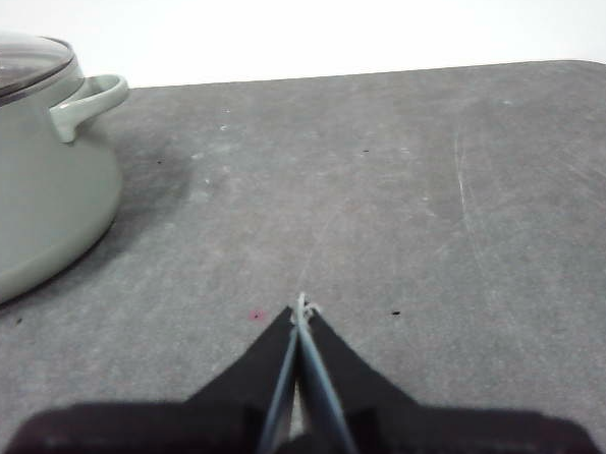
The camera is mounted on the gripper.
farther from camera: pixel 289,17 than the pot at 26,199?
[A] Yes
[B] No
[A] Yes
Between pixel 329,435 and pixel 141,394, which is nearer the lens?
[A] pixel 141,394
[B] pixel 329,435
[B] pixel 329,435
What's the depth to pixel 19,131?
[A] 134 mm
[B] 1162 mm
[C] 566 mm
[D] 276 mm
[D] 276 mm
what depth is pixel 25,401 at
[A] 154 mm
[B] 251 mm
[C] 94 mm
[D] 409 mm
[B] 251 mm
Report the depth value at pixel 470,399.
[A] 432 mm
[B] 236 mm
[B] 236 mm
How far does the camera sit from pixel 548,172?
[A] 426 mm
[B] 286 mm
[A] 426 mm
